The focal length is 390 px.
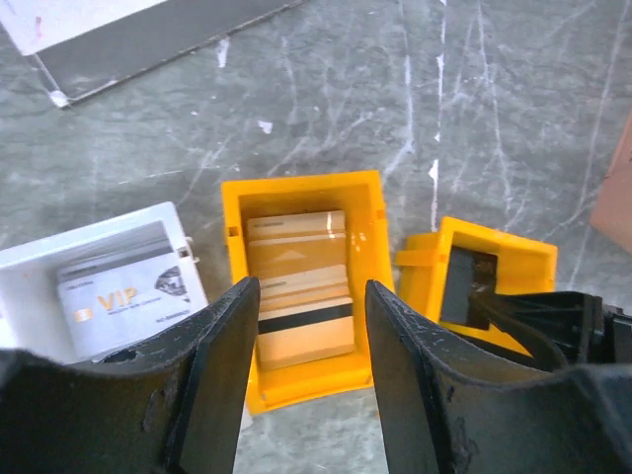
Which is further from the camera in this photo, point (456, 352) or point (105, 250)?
point (105, 250)

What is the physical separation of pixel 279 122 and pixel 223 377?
300 millimetres

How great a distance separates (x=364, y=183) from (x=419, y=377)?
0.232 metres

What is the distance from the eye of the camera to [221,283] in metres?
0.336

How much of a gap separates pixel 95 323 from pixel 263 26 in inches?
11.65

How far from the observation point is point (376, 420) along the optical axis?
367 millimetres

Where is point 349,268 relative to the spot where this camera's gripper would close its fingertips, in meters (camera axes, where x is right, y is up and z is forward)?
(0.029, -0.007, 0.197)

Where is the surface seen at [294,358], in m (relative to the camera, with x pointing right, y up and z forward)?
(-0.018, -0.103, 0.334)

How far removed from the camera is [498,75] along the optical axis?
432 millimetres

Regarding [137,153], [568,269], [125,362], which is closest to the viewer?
[125,362]

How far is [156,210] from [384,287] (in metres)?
0.180

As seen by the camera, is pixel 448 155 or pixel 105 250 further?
pixel 448 155

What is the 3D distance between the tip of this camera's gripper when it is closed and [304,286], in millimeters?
187

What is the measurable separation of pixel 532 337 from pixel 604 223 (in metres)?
0.286

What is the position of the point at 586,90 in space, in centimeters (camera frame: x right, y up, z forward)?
(33.1, 18.2, 46.7)

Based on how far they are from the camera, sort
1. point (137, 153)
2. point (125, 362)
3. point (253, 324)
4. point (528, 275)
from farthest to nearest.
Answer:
point (528, 275), point (137, 153), point (253, 324), point (125, 362)

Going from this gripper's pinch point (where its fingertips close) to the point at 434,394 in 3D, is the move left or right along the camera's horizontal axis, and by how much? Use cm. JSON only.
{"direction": "right", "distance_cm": 1.8}

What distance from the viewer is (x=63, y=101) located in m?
0.302

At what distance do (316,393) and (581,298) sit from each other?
7.97 inches

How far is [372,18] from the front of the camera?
1.286 feet

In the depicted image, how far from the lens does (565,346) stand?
23.6cm

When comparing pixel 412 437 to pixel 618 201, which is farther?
pixel 618 201

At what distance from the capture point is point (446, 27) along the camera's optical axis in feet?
1.367

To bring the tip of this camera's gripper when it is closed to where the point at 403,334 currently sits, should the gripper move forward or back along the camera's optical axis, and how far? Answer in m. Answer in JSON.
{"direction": "back", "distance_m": 0.059}

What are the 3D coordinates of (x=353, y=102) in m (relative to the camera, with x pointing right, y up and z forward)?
(0.037, 0.135, 0.381)

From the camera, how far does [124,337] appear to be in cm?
28.9

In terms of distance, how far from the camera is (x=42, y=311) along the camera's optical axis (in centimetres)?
26.2
